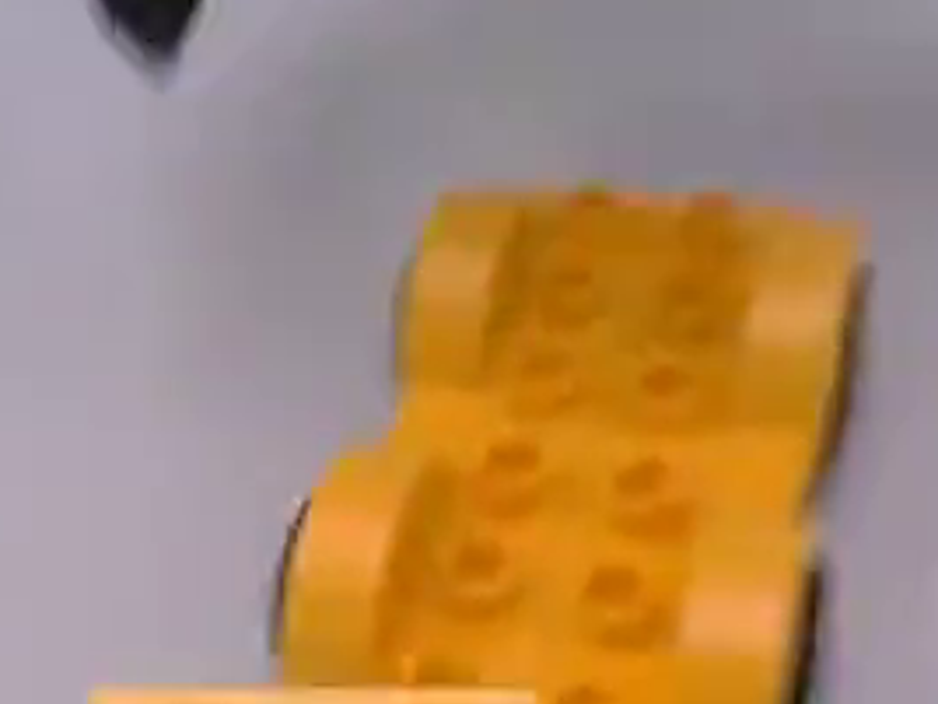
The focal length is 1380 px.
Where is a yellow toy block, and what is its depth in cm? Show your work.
Pixel: (673, 316)
Endpoints: (409, 276), (850, 376)
Span in the image = sqrt((850 - 409)**2 + (376 - 276)**2) = 452 px
Real span ~ 5.8 cm
Depth = focal length * real span / span in the image = 1380 * 5.8 / 452 = 17.7 cm
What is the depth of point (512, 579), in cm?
15.6
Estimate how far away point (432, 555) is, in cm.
16.0
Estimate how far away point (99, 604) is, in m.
0.20
